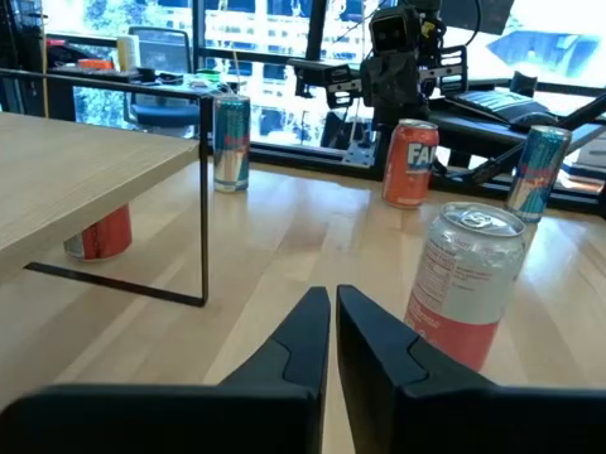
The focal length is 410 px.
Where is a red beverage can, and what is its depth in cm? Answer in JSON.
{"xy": [415, 136], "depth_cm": 56.3}
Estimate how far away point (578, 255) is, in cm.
52.3
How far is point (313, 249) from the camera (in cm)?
47.7
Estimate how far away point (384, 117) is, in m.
0.66
